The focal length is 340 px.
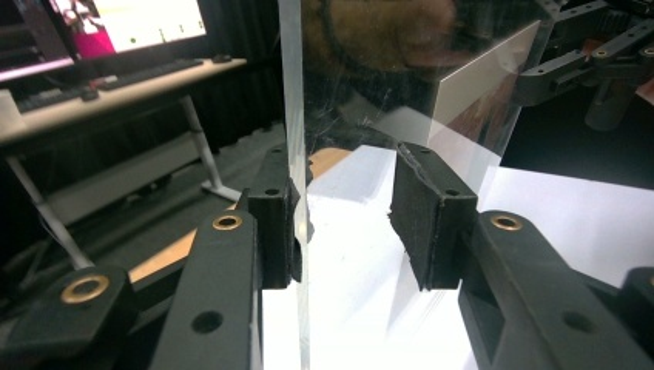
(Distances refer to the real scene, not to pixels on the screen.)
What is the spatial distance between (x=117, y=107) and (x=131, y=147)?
35.04 inches

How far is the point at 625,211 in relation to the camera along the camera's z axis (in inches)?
16.02

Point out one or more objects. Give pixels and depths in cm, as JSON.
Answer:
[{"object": "lit monitor", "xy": [116, 23], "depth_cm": 148.6}]

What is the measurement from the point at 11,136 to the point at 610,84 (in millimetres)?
1216

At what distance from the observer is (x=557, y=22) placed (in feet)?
0.758

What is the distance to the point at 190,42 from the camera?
73.89 inches

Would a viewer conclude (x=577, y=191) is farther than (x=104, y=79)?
No

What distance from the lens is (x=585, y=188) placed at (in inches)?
18.03

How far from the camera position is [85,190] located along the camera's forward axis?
4.992 ft

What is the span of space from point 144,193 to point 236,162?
2.157ft

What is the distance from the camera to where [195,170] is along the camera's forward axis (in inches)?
94.03

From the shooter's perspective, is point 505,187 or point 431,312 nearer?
point 431,312

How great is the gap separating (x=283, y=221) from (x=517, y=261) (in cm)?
5.2

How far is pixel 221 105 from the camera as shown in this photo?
2.498 m

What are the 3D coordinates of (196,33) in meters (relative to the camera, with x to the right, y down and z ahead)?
(-0.706, -0.824, 1.801)

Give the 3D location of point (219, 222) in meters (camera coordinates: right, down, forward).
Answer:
(-0.025, 0.009, 0.078)

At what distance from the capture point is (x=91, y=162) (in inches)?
67.03

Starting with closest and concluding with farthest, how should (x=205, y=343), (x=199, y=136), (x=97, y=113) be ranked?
(x=205, y=343)
(x=97, y=113)
(x=199, y=136)
